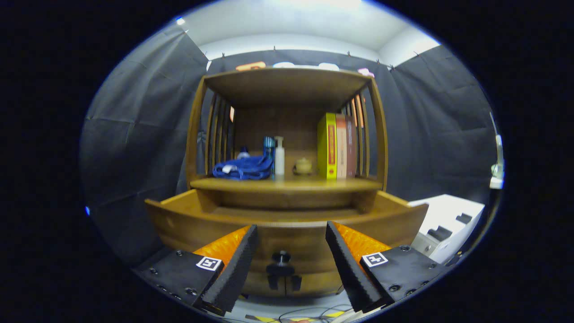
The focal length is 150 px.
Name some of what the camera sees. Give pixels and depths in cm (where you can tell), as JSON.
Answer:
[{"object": "white pump bottle", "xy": [279, 157], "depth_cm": 70.1}, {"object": "white box", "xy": [448, 224]}, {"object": "wooden cabinet", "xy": [287, 134], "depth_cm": 74.8}, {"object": "blue cloth", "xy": [244, 169], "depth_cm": 47.5}, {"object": "dark knob", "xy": [280, 257]}, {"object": "small round jar", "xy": [303, 166], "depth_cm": 66.8}]

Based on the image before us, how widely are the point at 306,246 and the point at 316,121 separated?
70.5 cm

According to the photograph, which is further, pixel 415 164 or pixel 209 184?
pixel 415 164

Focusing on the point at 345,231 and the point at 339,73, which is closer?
the point at 345,231

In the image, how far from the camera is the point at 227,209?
0.476 metres

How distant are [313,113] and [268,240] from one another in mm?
738

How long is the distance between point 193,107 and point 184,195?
1.028 feet

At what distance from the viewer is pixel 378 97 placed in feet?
1.183

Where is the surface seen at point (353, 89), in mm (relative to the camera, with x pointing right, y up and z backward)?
(256, 366, -480)

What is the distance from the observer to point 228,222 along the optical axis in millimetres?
179

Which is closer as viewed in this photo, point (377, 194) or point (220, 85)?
point (377, 194)

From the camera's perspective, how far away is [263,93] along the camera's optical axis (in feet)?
1.802

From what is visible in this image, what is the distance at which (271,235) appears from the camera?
0.176 meters

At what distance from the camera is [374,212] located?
35.6 centimetres

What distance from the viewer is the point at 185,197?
30.8cm

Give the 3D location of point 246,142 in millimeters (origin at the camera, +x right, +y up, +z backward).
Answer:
(-239, 154, -753)

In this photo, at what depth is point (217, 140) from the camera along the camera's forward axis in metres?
0.569

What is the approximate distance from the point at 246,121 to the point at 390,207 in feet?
2.566
